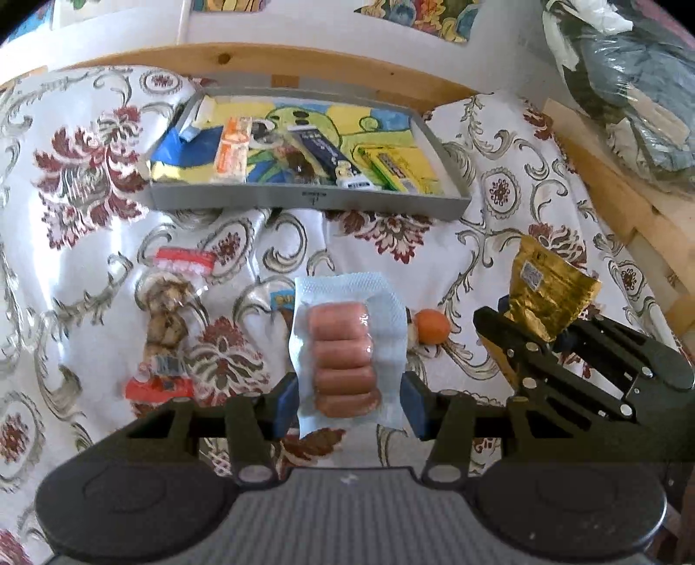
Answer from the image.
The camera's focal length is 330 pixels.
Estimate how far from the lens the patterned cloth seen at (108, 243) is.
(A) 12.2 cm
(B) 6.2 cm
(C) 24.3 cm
(C)
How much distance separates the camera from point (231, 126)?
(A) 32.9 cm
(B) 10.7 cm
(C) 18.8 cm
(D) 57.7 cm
(A)
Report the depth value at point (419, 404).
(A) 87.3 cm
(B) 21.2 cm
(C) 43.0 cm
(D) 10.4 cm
(D)
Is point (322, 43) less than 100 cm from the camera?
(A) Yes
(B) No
(A)
